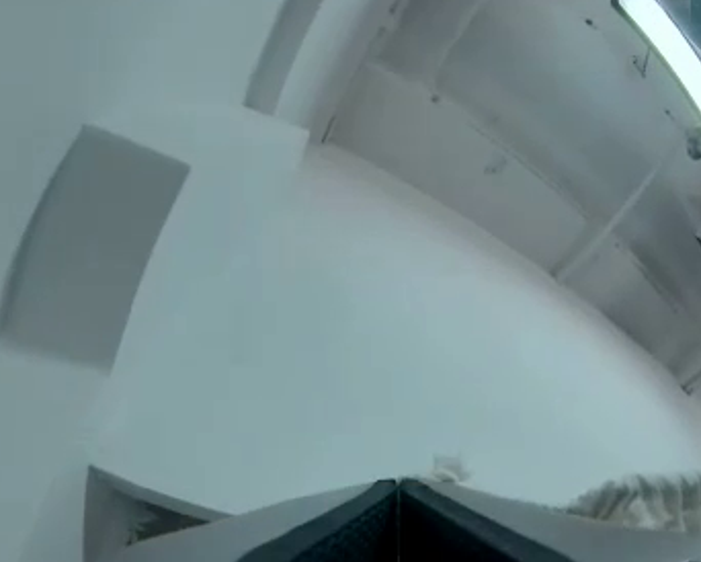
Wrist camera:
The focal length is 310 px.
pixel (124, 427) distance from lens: 26.4cm.
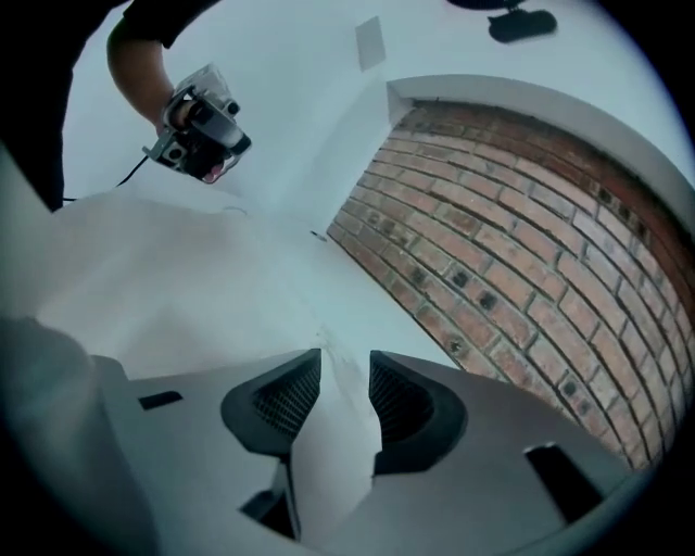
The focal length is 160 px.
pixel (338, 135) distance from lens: 47.4cm.
